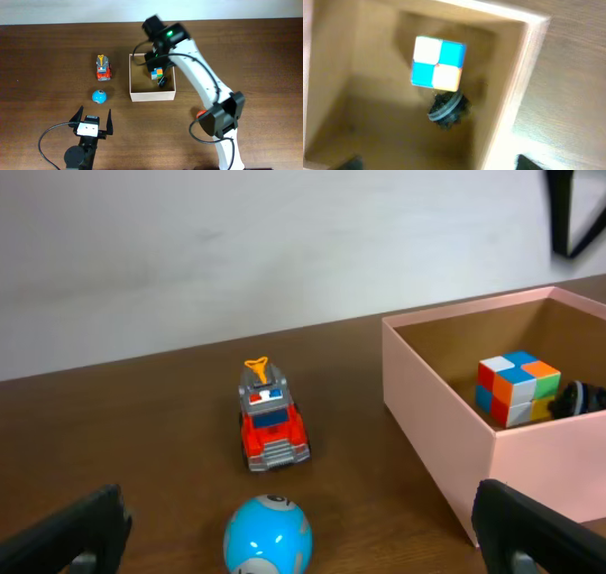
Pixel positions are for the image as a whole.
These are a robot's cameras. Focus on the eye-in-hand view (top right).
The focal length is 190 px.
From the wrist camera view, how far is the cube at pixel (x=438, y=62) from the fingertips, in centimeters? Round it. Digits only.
13
